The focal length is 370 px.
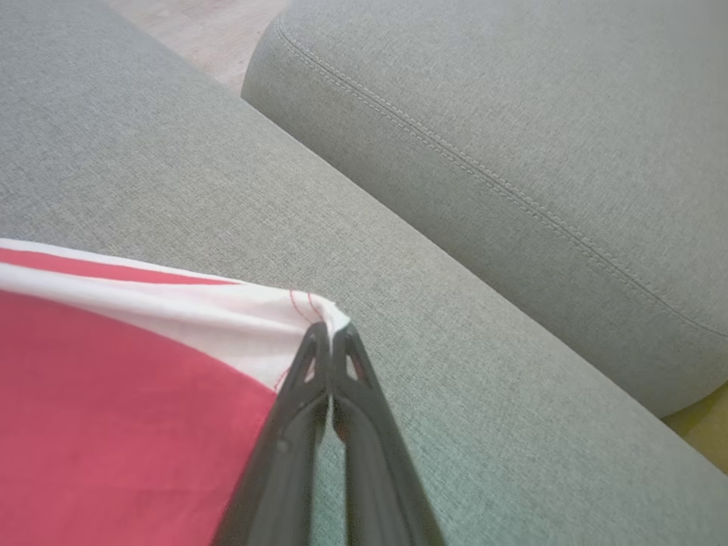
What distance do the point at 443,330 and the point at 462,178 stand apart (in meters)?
0.18

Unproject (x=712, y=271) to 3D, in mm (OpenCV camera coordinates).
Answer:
(281, -1, 320)

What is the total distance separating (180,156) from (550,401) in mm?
254

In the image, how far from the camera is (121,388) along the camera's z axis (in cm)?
14.9

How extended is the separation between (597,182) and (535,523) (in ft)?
0.91

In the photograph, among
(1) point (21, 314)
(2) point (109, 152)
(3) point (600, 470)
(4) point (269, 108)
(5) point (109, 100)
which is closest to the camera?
(1) point (21, 314)

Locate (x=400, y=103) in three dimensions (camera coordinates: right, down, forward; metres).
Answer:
(0.031, -0.151, 0.352)

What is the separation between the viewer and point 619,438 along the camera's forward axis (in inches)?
7.87

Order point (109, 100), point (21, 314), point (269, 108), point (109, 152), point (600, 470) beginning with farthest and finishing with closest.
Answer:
point (269, 108) > point (109, 100) > point (109, 152) > point (600, 470) > point (21, 314)

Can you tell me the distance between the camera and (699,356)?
1.023 ft

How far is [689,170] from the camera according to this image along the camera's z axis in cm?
36.5

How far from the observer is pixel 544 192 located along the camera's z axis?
32.6 centimetres

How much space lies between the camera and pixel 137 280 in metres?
0.17

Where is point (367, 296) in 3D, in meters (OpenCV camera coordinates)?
(0.002, 0.013, 0.203)

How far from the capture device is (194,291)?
16.2cm

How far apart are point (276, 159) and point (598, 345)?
300mm

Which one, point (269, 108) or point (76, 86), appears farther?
point (269, 108)

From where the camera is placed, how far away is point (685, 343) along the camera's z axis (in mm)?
310

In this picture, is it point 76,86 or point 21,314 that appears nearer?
point 21,314

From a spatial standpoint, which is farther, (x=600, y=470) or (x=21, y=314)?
(x=600, y=470)

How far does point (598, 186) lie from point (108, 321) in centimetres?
36.5

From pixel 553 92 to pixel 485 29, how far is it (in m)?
0.10

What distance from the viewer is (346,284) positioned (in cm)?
20.3
